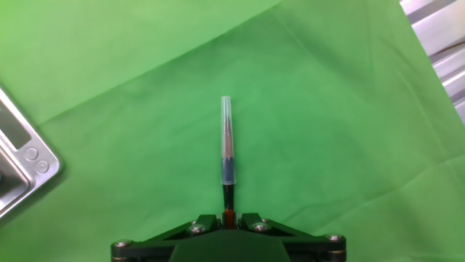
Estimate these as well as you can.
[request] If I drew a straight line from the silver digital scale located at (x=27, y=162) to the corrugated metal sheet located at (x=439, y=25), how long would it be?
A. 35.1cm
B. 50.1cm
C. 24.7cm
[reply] A
